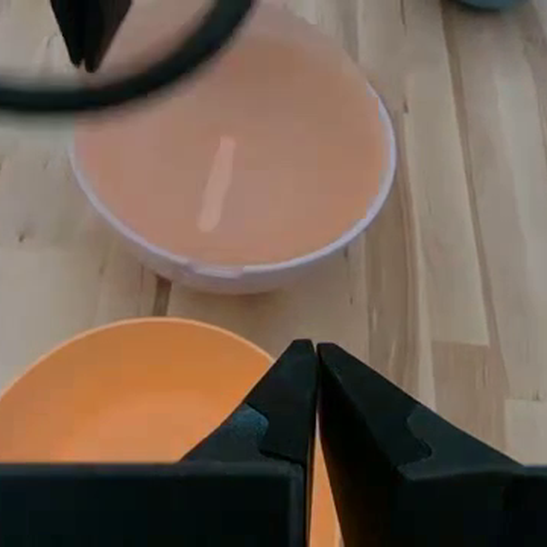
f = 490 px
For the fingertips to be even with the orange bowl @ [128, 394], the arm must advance 0.141 m.
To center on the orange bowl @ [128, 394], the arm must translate left.
